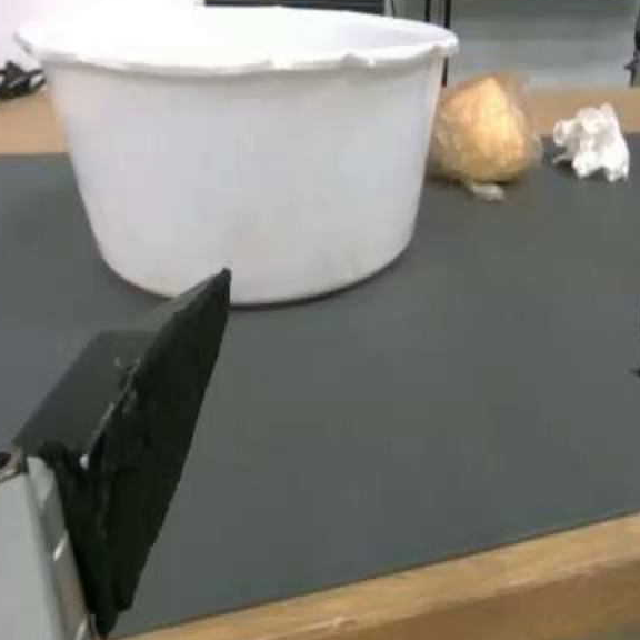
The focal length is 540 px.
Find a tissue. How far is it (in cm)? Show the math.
Pixel: (591, 140)
Opposite edges: (556, 143), (627, 143)
Apparent size = 627 - 556 = 71 px
Physical size ≈ 5.8 cm
Depth = focal length × physical size / apparent size = 540 × 5.8 / 71 = 44.1 cm
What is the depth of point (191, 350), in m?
0.108
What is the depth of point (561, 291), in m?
0.286
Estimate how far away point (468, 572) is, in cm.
15.6
